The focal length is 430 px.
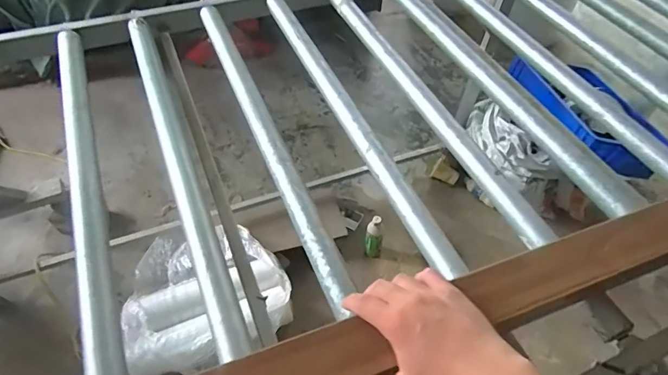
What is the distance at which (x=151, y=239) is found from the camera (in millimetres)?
1602

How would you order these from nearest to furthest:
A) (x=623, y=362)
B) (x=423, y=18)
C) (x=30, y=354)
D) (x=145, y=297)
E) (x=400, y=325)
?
(x=400, y=325), (x=623, y=362), (x=423, y=18), (x=145, y=297), (x=30, y=354)

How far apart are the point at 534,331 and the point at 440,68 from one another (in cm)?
133.5

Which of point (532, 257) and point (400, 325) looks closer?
point (400, 325)

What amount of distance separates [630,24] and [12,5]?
2.46 m

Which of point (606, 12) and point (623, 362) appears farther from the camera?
point (606, 12)

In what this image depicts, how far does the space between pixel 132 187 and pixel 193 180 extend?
1.28 m

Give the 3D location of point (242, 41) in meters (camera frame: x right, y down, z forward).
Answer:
(-0.526, -0.836, 2.444)

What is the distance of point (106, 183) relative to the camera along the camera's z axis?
185.3 centimetres

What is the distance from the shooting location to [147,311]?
135.6cm

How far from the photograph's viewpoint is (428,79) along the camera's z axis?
224.2 centimetres

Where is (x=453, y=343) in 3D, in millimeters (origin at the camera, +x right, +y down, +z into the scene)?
(97, 127, 348)

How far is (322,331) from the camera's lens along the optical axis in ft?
1.32

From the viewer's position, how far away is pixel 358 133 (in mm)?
716

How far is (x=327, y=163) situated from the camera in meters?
1.93

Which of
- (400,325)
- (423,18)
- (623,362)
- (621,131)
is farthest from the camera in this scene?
(423,18)

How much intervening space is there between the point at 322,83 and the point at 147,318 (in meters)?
0.99

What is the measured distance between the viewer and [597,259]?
17.99 inches

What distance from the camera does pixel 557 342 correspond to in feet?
4.75

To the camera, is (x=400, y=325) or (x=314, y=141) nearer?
(x=400, y=325)

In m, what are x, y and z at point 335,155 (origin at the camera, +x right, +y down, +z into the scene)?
(0.008, -0.144, 1.911)

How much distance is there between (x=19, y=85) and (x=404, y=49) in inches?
77.35

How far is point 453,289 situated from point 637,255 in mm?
224
